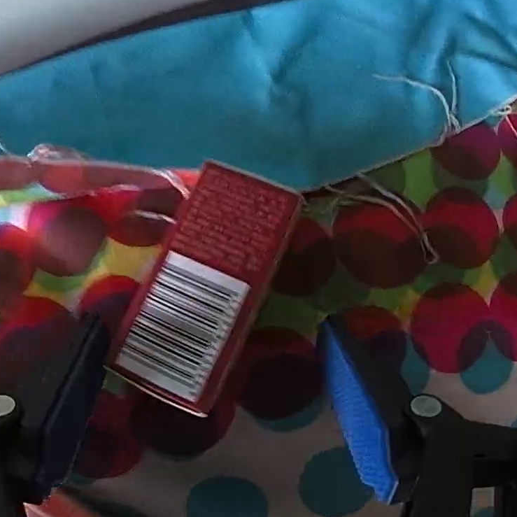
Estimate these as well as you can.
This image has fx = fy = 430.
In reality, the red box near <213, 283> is 3 cm wide.
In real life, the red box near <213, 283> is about 6 cm long.
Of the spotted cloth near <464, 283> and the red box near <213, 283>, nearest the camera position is the red box.
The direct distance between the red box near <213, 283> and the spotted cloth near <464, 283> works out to 9 cm.
